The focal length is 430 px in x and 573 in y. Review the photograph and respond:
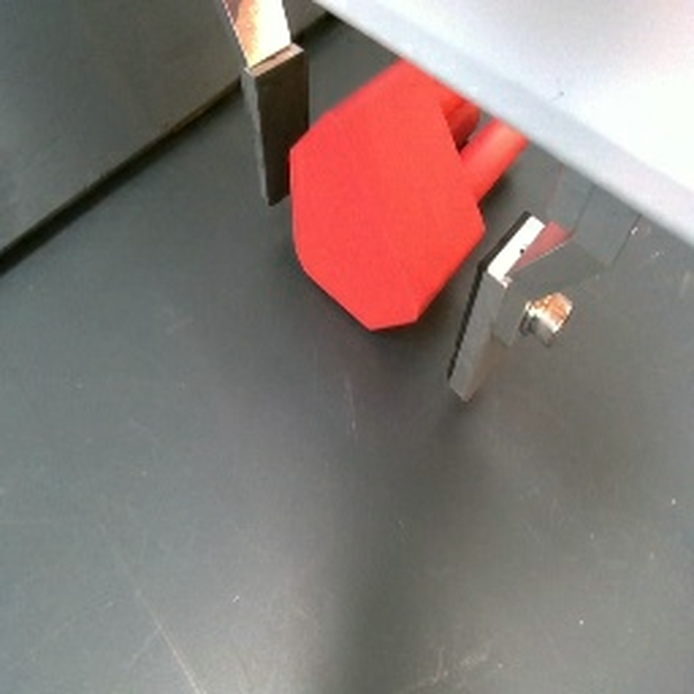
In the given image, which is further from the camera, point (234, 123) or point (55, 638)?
point (234, 123)

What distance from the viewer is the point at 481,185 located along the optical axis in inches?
6.17

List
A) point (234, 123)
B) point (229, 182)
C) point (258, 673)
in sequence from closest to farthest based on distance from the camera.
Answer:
point (258, 673)
point (229, 182)
point (234, 123)

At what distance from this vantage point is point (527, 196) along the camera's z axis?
0.606 feet

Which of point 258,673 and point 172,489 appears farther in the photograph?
point 172,489

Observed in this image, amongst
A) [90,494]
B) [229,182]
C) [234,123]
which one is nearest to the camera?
[90,494]

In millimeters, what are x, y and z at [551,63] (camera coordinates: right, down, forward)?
(32, -33, 64)

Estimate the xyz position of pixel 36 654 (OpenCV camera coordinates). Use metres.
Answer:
(-0.080, 0.061, 0.112)

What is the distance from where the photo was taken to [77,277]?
0.171 metres

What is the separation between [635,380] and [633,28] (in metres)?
0.114

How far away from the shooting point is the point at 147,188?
0.636ft

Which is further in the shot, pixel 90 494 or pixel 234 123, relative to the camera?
pixel 234 123

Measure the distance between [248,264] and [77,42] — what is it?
104mm

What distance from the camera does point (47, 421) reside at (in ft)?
0.467

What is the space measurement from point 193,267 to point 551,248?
5.17 inches

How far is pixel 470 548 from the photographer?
0.120 meters

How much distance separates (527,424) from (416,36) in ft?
0.316

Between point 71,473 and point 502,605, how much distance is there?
13.3 cm

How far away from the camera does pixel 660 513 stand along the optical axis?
123 millimetres

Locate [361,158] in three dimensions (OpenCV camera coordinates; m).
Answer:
(0.006, -0.040, 0.119)

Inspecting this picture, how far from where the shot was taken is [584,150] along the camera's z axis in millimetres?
65

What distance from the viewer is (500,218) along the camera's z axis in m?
0.179

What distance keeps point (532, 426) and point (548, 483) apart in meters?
0.015
